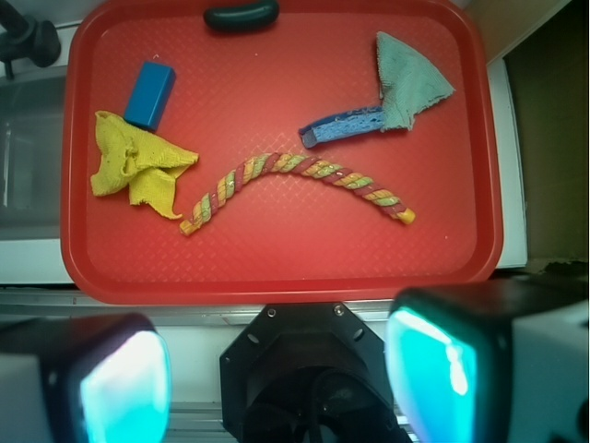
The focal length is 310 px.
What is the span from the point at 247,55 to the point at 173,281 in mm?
225

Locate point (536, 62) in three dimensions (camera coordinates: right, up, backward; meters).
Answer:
(0.248, 0.158, -0.263)

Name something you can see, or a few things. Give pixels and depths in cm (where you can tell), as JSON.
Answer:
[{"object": "grey-green cloth", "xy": [407, 81], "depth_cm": 27.1}, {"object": "blue block", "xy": [150, 95], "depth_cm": 27.3}, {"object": "striped rope", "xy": [297, 163]}, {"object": "red tray", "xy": [276, 269], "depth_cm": 27.7}, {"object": "rough blue sponge wedge", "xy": [343, 125], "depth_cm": 26.1}, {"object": "crumpled yellow cloth", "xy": [135, 164], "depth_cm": 25.5}]

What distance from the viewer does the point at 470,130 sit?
29.0 cm

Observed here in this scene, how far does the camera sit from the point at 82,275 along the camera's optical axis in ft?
0.856

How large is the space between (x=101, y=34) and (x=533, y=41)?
42.9cm

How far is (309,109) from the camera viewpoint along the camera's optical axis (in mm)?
288

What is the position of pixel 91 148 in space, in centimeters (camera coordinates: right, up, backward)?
(-17.9, 7.4, -27.9)

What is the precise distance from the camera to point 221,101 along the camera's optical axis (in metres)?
0.286

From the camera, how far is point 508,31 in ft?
0.817

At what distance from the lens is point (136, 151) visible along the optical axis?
25.7 centimetres

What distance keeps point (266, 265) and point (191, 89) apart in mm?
182

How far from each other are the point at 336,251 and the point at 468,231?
13.1 centimetres

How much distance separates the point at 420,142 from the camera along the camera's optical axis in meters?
0.288

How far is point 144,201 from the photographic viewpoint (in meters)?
0.276
